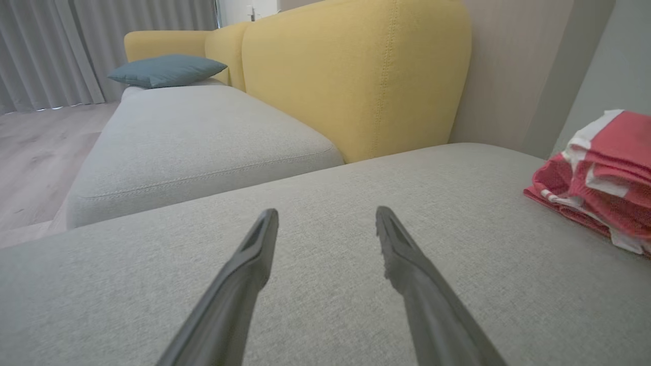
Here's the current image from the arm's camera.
**Question:** How far from the garment at (600,167) is the point at (157,70), in cm? Roughly is fine. Leave out the unit.
**Answer:** 166

**Question:** Please report the distance between the lens and the point at (157,70). (Unit: cm) Roughly is fine. Leave out the unit.
**Answer:** 126

**Question:** How much is the distance from the blue pillow at (165,70) to the yellow backrest at (356,76), in cm? Roughly is fine. Leave out the unit.
**Answer:** 122

**Question:** How far from the camera would you say the garment at (600,167) is, in cm? Roughly is fine. Leave out the unit.
**Answer:** 22

